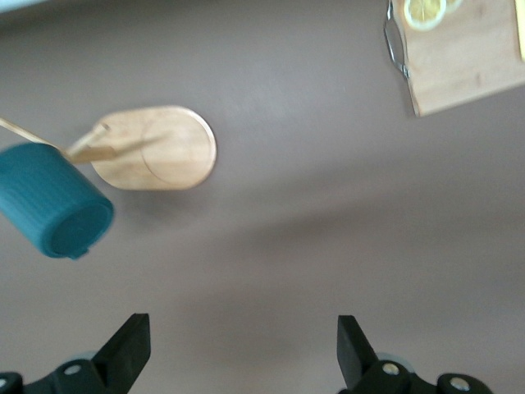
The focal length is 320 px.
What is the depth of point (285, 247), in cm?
56.5
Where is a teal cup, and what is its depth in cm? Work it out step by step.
Location: (55, 207)
Edges: (18, 228), (76, 169)
Size in pixels = √((76 − 18)² + (228 − 169)²) = 83 px
Real size ≈ 7.7 cm
Distance = focal length × real size ÷ size in pixels = 320 × 7.7 ÷ 83 = 29.7 cm
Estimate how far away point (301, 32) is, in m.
0.494
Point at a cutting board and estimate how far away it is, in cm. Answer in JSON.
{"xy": [465, 61], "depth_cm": 47.7}
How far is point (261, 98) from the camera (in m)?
0.517
